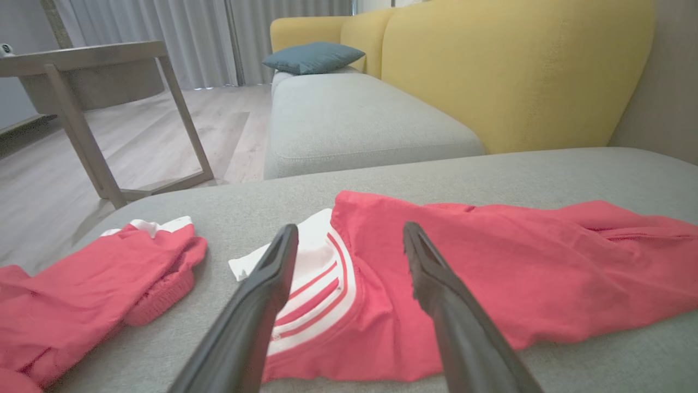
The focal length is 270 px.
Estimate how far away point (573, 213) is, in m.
0.257
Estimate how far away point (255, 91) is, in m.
2.976
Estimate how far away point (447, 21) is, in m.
0.862
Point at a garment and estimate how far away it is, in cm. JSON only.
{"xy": [578, 272], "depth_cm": 20.2}
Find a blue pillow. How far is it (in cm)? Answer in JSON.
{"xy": [316, 58], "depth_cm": 152.8}
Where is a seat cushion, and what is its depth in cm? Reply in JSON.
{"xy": [347, 124], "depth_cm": 68.8}
